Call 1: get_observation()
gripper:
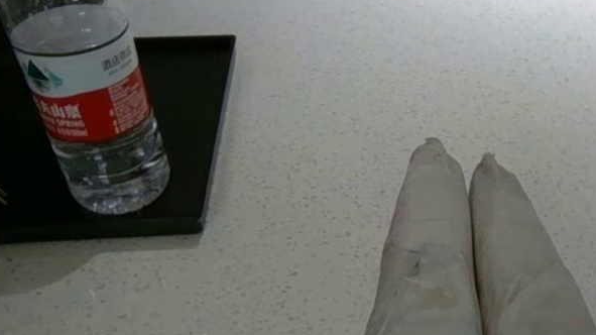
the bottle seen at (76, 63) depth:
38.5 cm.
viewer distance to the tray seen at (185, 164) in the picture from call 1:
47.4 cm.
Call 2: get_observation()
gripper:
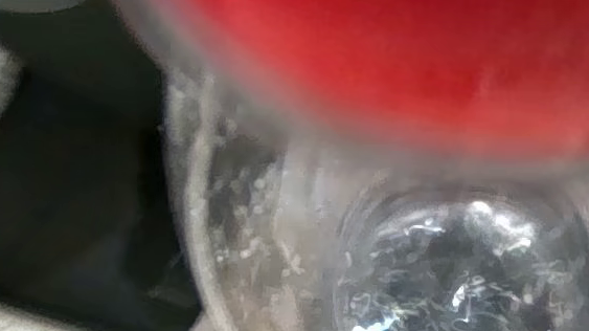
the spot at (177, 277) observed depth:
24.9 cm.
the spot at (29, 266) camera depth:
27.0 cm.
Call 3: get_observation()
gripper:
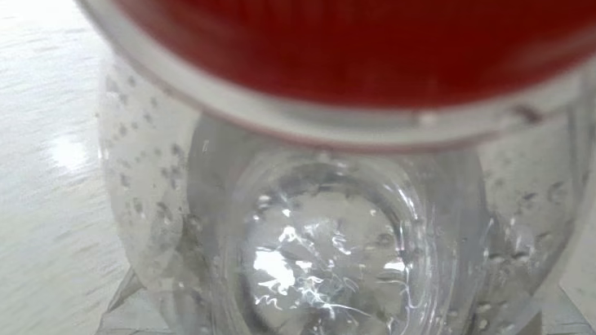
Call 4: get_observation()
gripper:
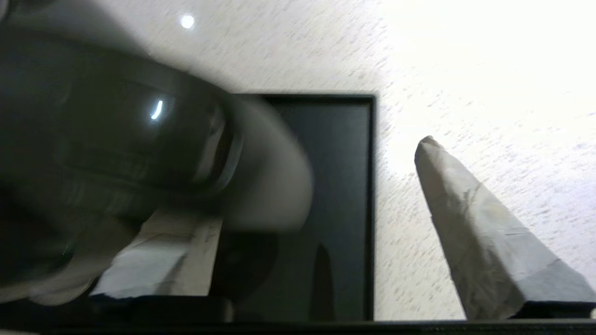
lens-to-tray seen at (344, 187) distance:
26.8 cm.
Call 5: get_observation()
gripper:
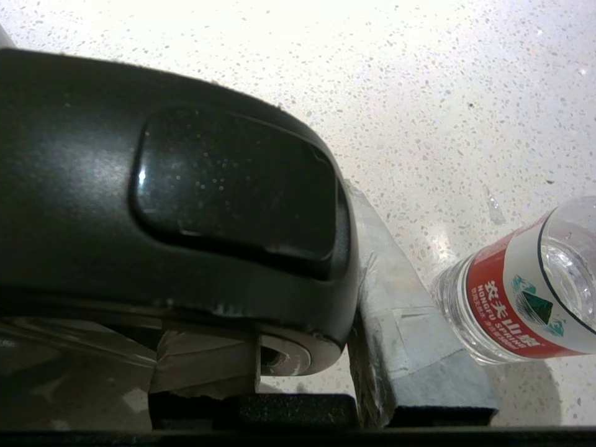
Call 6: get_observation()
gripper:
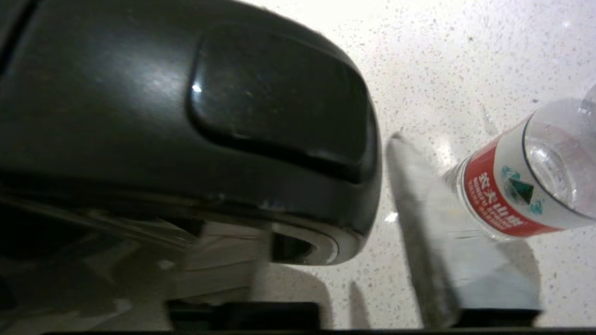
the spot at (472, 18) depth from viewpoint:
31.1 cm.
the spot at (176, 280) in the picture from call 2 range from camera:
24.8 cm.
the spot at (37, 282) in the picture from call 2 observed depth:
26.8 cm.
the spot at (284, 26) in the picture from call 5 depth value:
34.1 cm.
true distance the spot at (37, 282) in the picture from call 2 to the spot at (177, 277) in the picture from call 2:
5.8 cm.
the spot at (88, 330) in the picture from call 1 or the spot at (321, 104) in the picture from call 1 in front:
The spot at (88, 330) in the picture from call 1.
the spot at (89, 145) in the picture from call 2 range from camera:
27.2 cm.
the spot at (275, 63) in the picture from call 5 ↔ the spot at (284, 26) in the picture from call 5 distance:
4.2 cm.
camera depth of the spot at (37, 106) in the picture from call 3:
31.5 cm.
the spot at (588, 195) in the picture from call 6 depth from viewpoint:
13.6 cm.
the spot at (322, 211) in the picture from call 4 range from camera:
26.7 cm.
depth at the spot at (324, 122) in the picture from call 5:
30.9 cm.
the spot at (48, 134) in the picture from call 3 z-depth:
30.7 cm.
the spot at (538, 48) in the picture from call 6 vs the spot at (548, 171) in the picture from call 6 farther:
The spot at (538, 48) in the picture from call 6.
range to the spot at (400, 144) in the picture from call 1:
47.9 cm.
